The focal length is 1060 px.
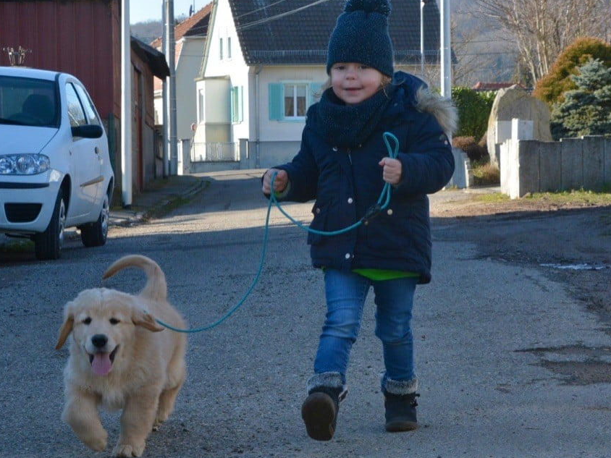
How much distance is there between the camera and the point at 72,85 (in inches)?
474

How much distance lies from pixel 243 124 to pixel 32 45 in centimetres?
2925

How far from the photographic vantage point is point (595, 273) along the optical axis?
30.9ft

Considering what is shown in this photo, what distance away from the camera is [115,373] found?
4331 mm

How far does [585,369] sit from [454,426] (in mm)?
1436

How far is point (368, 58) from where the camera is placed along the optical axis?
4.66 meters

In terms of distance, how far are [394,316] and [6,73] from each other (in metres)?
8.09

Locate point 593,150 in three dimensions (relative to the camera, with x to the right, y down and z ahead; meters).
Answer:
(4.92, -1.35, 18.00)

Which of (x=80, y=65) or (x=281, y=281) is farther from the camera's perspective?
(x=80, y=65)

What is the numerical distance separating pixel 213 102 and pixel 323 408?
168ft

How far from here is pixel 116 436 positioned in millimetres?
4725

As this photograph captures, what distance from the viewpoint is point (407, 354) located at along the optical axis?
4755mm

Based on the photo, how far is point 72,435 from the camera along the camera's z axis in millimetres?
4743

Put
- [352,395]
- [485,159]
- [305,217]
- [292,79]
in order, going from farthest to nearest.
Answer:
[292,79]
[485,159]
[305,217]
[352,395]

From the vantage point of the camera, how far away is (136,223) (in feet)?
54.6

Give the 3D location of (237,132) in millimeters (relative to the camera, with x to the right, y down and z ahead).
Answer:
(-3339, -4787, 52183)

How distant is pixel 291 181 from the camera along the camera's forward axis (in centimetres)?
483

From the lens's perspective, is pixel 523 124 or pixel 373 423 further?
pixel 523 124

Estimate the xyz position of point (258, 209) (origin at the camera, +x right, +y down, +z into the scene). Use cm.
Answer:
(-84, -35, 1911)

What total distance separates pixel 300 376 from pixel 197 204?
16443mm

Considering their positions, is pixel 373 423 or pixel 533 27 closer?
pixel 373 423

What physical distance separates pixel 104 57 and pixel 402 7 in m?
31.3

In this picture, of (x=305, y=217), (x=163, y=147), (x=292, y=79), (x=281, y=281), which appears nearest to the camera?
(x=281, y=281)
